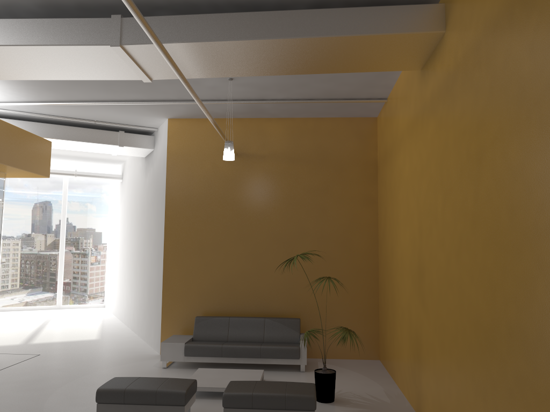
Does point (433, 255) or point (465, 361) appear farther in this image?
point (433, 255)

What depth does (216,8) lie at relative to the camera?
507 centimetres

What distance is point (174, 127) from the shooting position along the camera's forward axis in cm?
927

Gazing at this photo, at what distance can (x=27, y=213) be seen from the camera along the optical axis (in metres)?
15.3

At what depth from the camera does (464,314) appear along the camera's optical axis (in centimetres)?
406

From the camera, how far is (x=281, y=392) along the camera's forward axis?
202 inches

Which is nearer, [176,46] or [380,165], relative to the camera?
[176,46]

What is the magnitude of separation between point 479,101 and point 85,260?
1477cm

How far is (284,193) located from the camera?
9011mm

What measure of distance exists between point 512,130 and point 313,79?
4.30m

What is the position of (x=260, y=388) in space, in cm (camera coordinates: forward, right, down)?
(529, -16, 202)

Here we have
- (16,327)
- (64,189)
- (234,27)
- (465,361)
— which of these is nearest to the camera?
(465,361)

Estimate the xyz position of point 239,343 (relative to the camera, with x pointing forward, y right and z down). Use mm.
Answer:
(7982, -599, 2300)

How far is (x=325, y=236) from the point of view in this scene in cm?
888

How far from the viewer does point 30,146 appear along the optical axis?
27.6ft

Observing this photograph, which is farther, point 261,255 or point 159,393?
point 261,255

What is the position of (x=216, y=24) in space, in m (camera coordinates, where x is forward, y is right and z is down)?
(4.81, -0.59, -1.84)

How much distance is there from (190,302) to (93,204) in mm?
8771

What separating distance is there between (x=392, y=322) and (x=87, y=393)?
450 centimetres

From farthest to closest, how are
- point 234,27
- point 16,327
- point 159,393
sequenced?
point 16,327, point 159,393, point 234,27

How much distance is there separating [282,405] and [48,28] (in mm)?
4637

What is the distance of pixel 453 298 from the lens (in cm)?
438

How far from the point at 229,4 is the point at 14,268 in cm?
1326
